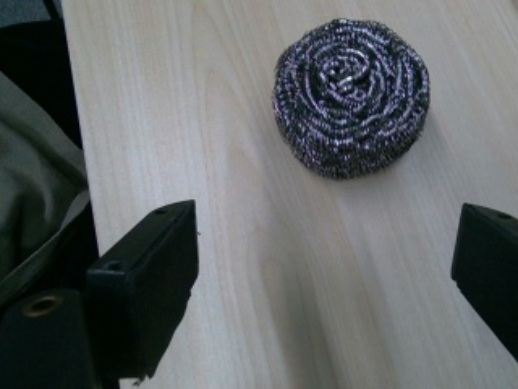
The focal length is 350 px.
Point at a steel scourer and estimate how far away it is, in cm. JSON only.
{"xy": [352, 96], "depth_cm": 12.0}
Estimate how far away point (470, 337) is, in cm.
13.8
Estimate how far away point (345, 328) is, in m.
0.141
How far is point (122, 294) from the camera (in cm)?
6.3
